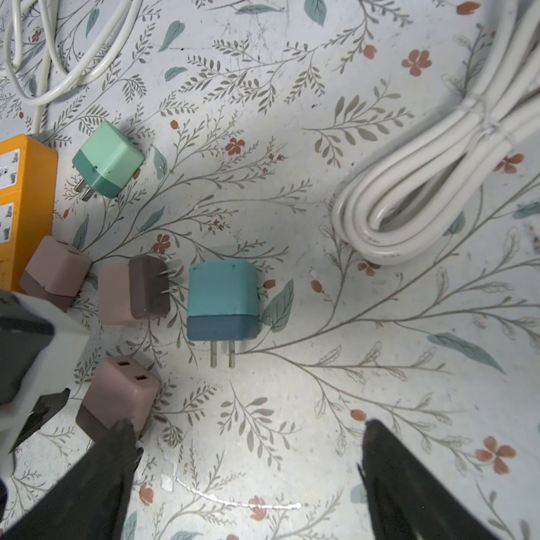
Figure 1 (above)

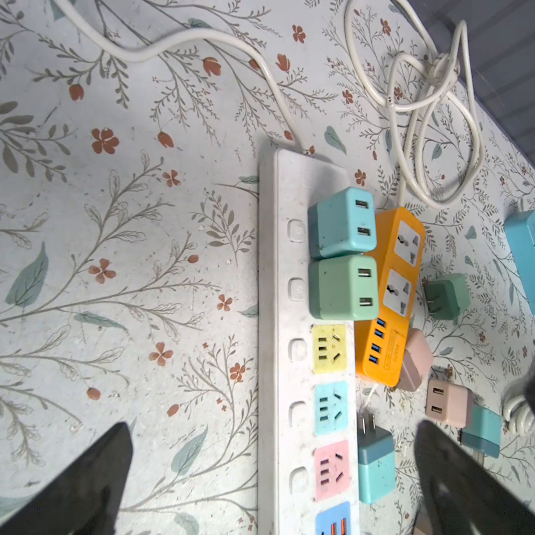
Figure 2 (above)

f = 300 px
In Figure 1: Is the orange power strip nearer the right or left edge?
Left.

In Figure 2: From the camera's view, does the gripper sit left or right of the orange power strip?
Left.

